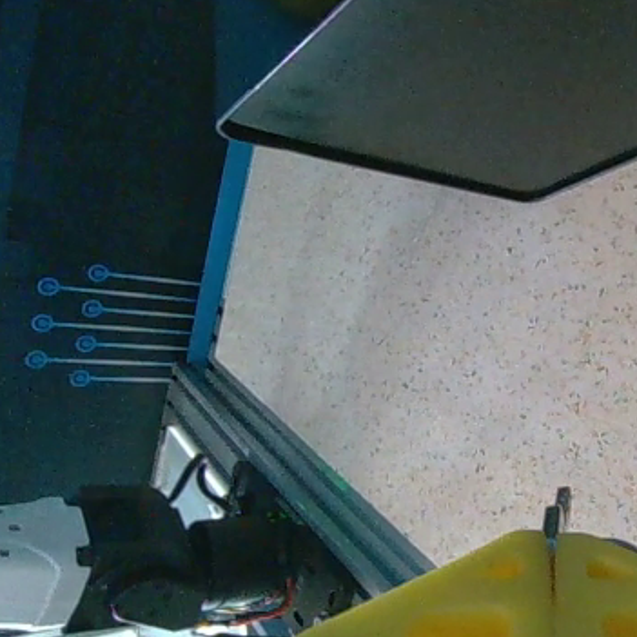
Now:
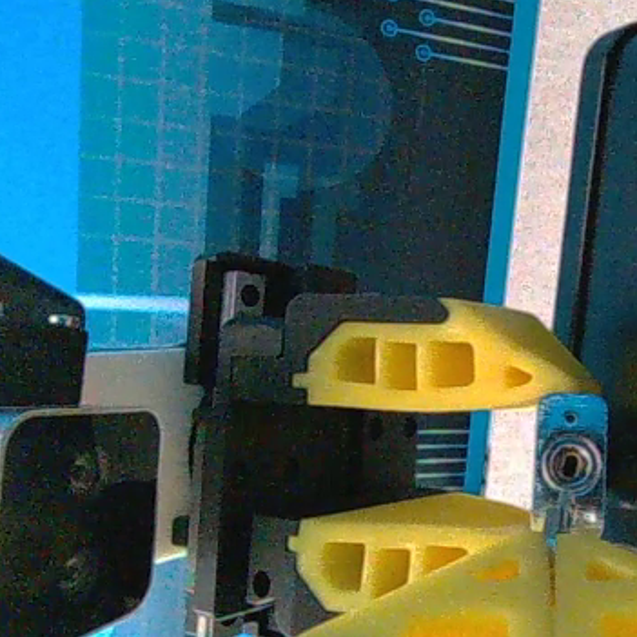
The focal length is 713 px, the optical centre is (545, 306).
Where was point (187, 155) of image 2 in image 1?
out of view
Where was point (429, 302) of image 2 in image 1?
moved
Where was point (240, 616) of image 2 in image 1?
moved
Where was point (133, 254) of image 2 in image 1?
out of view
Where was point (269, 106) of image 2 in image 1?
out of view
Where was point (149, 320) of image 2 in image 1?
out of view
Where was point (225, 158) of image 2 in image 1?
out of view
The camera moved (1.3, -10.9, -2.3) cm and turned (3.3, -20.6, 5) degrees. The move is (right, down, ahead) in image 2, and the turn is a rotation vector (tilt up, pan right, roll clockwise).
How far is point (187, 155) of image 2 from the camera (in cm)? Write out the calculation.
In image 1: out of view, so can't triangulate
Depth ≈ 69.5 cm
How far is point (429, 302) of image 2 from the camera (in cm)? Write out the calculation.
In image 1: it moved, so can't triangulate
Depth ≈ 15.9 cm
